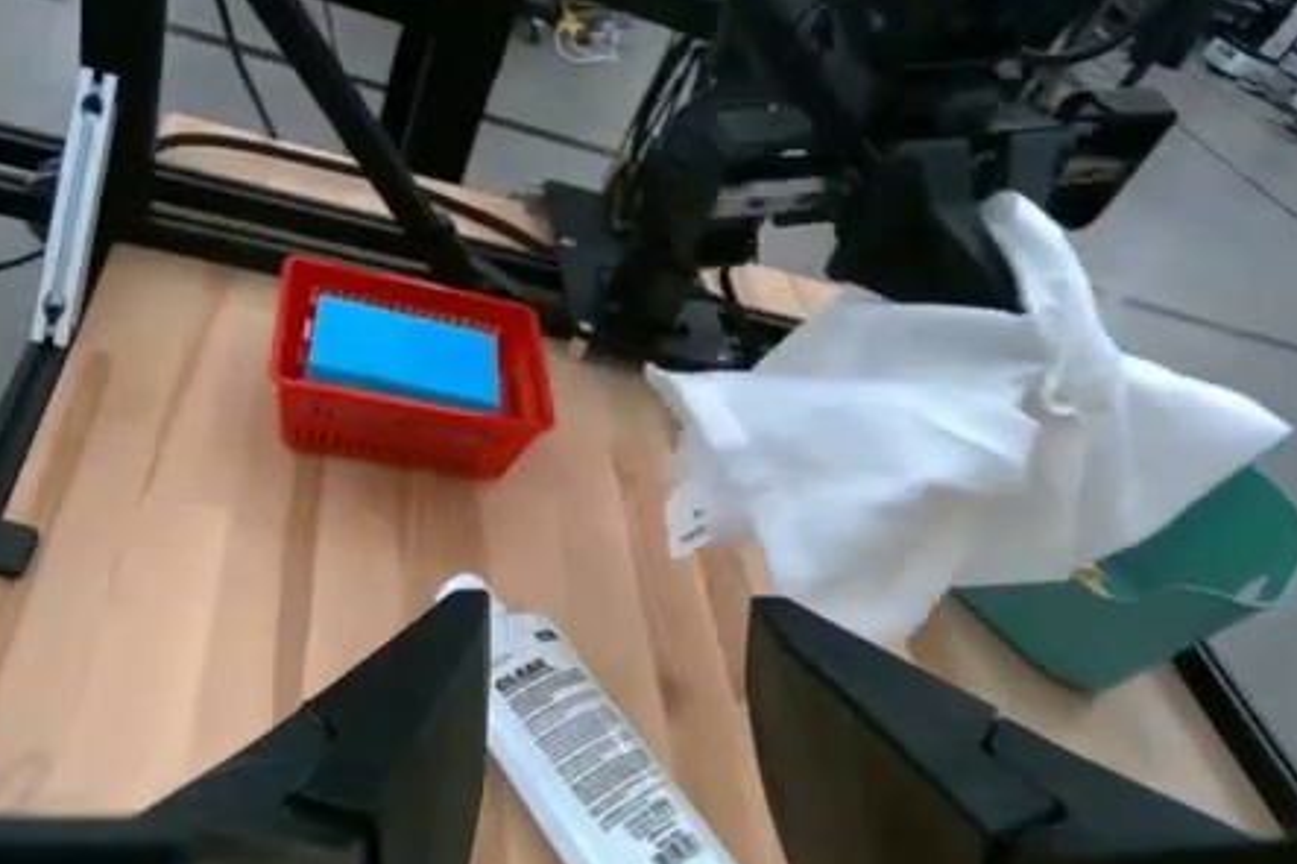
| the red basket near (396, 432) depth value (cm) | 51.3 |
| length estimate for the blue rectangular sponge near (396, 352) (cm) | 10.3 |
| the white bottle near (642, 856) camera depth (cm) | 37.9 |
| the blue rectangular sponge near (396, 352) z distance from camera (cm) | 51.5 |
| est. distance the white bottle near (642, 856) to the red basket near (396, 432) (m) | 0.249 |
